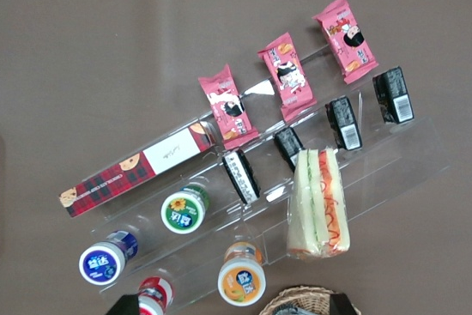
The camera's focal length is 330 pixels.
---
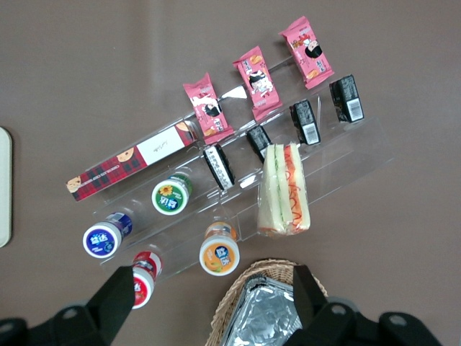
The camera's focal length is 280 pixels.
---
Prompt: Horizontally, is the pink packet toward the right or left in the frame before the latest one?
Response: Right.

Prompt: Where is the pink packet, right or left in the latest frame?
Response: Right.

